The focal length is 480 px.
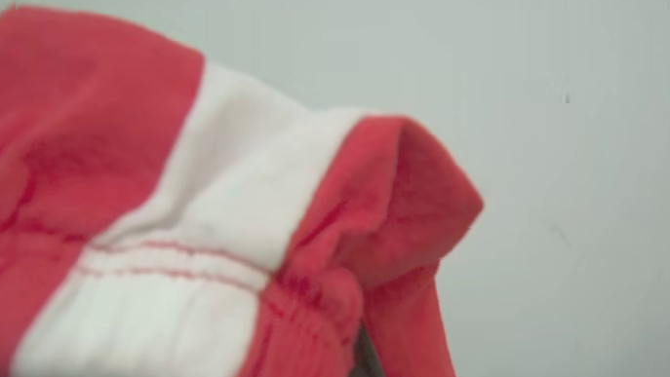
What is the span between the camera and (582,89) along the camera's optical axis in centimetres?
56.0

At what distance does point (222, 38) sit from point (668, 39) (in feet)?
1.729

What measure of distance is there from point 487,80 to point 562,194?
0.164m

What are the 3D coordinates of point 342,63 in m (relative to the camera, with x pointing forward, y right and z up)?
(0.639, 0.009, 0.155)

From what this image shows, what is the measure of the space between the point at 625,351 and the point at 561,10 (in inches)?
16.76

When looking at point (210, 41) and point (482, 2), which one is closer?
point (482, 2)

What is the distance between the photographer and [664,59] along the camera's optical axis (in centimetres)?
53.1

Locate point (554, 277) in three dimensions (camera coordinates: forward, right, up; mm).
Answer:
(605, 282, -113)

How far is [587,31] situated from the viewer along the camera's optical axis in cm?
55.0

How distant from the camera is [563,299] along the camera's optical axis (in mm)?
607

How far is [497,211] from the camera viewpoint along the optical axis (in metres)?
0.610

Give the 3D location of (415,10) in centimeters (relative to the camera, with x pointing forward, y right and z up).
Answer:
(60.1, 9.4, 20.6)

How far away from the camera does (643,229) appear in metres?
0.564

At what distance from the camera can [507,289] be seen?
0.626 m

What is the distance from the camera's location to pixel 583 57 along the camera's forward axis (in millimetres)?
556

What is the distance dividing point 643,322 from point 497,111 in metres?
0.325

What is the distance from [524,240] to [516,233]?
0.013 meters

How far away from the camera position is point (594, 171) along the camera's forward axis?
570 mm

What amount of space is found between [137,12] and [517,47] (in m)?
0.510
